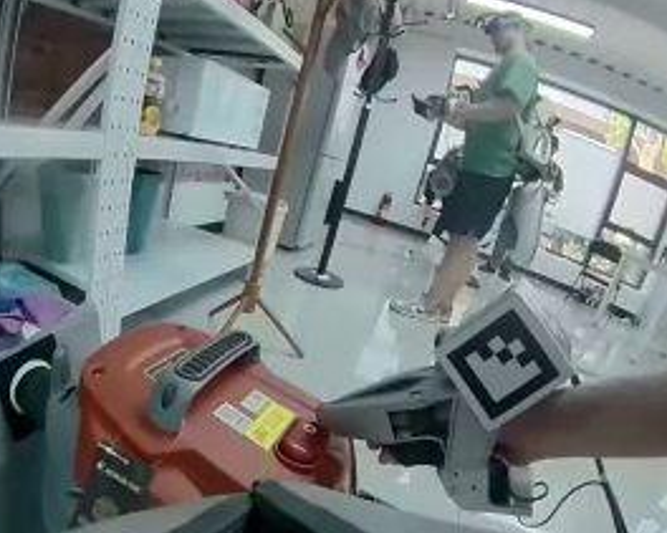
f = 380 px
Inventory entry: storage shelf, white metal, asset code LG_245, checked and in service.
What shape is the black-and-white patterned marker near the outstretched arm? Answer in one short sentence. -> The marker is square.
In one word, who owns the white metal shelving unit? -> Unknown
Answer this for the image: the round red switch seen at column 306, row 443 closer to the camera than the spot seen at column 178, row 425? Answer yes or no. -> No
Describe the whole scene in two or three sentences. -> A bright indoor room is seen at a tilt, with white metal shelving on the left and large windows at the back. In the foreground, a gripper device by an outstretched arm reaches toward a red machine with a grey handle. Further back, a person in a green shirt and dark shorts stands on the shiny floor.
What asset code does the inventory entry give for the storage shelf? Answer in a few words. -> Asset code LG_245
